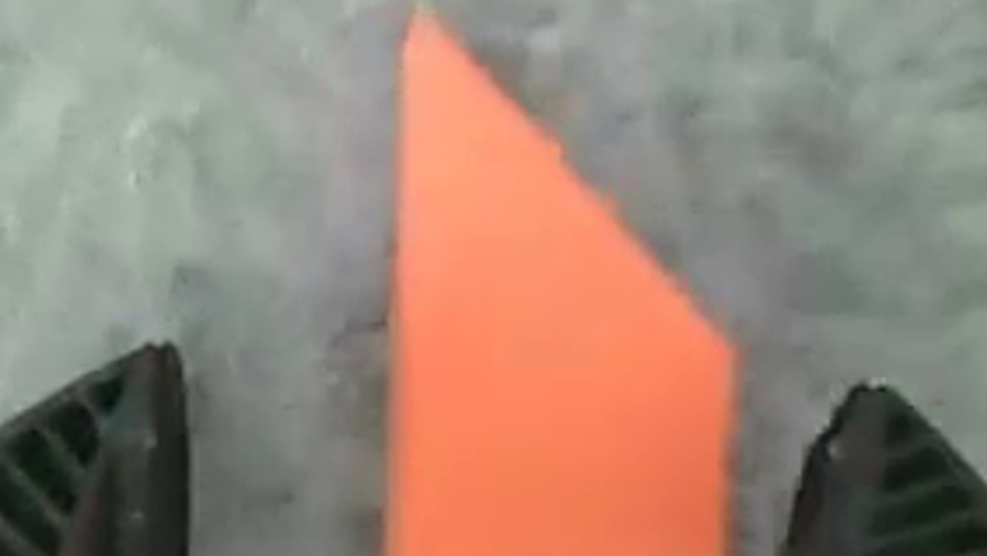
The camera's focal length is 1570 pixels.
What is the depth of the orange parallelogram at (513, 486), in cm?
12.1
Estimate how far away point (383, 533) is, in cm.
12.6
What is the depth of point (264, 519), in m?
0.125
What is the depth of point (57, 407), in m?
0.110
